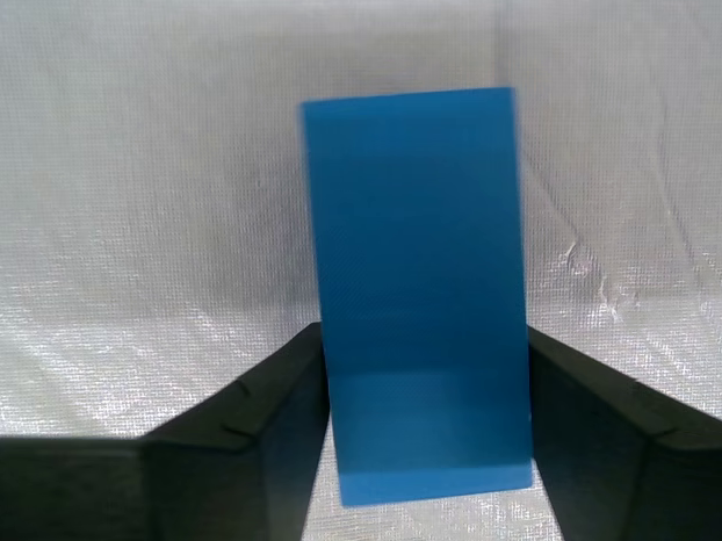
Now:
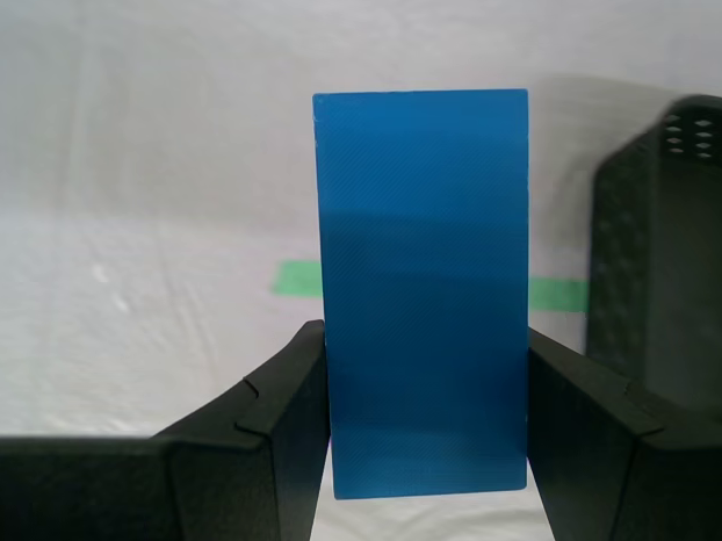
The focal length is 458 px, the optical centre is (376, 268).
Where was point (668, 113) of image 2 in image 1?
out of view
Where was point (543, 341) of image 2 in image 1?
on the gripper
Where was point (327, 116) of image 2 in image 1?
moved
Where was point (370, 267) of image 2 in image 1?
moved
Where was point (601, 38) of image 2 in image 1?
out of view
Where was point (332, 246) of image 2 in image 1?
moved
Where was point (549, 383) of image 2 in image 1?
on the gripper
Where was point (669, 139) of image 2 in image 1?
out of view
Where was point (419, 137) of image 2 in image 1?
moved
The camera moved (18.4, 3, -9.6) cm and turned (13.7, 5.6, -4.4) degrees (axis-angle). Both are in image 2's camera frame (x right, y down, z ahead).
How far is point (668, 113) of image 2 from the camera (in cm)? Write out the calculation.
In image 1: out of view, so can't triangulate
Depth by eye ≈ 21.9 cm
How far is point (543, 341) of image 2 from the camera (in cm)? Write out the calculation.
In image 1: it moves with the camera, so can't triangulate
Depth by eye ≈ 9.2 cm
